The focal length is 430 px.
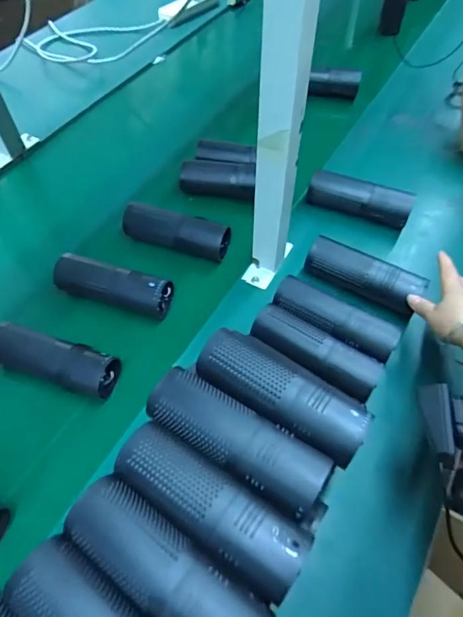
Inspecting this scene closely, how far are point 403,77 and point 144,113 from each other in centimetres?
59.7

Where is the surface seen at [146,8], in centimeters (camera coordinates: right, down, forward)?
(-23.9, -84.2, 120.3)

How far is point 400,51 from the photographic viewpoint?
1.035 metres

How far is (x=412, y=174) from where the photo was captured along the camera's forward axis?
81.9 cm

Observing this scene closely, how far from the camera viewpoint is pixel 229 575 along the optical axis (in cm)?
30.3

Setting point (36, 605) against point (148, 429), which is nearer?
point (36, 605)

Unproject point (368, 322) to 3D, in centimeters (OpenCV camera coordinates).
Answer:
(16.8, 1.8, 52.7)

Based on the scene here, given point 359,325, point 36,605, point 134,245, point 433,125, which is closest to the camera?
point 36,605

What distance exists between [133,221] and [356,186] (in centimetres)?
35.3

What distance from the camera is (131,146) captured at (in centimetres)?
98.5

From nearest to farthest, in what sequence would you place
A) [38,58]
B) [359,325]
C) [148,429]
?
[148,429]
[359,325]
[38,58]

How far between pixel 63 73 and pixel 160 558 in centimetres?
106.4

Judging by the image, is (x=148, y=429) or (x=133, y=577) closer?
(x=133, y=577)

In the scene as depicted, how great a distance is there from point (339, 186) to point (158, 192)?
0.305m

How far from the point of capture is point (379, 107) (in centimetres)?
90.2

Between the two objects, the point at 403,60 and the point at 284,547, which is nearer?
the point at 284,547

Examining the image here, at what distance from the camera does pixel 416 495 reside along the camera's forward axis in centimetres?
45.9

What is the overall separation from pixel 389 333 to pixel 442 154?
50.8 centimetres

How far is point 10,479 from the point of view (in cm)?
48.7

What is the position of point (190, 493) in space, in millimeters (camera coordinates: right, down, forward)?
(-32, 143, 330)

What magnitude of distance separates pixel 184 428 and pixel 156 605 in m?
0.123

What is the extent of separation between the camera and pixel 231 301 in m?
0.606

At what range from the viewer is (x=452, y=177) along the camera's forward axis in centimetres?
80.3
